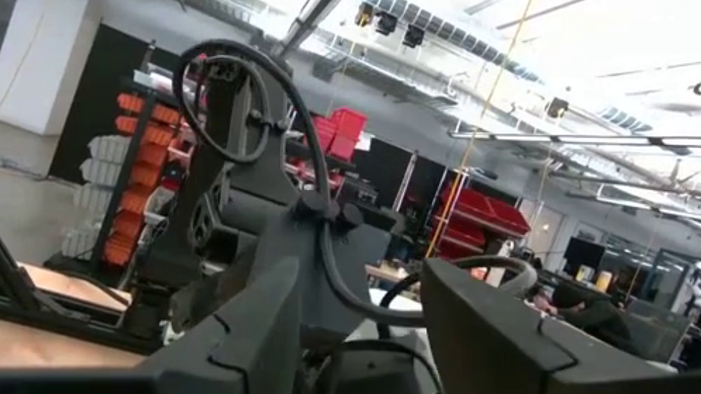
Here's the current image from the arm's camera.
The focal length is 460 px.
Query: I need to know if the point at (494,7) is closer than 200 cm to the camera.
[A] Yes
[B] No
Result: B
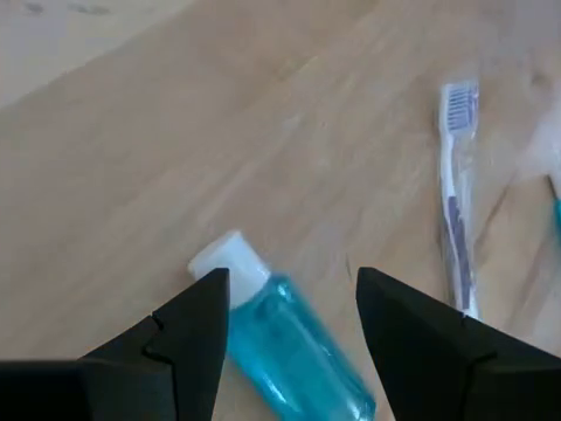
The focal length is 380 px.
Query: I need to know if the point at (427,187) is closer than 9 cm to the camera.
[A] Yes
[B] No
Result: B
